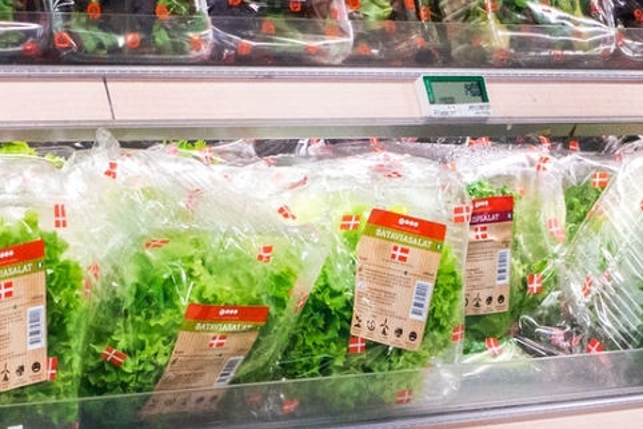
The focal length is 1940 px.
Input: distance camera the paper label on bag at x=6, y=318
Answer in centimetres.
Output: about 161 centimeters
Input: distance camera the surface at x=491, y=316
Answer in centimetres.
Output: about 203 centimeters
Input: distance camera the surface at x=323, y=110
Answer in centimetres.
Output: about 178 centimeters
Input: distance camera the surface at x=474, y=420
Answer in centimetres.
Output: about 180 centimeters
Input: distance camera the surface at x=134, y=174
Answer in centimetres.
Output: about 180 centimeters
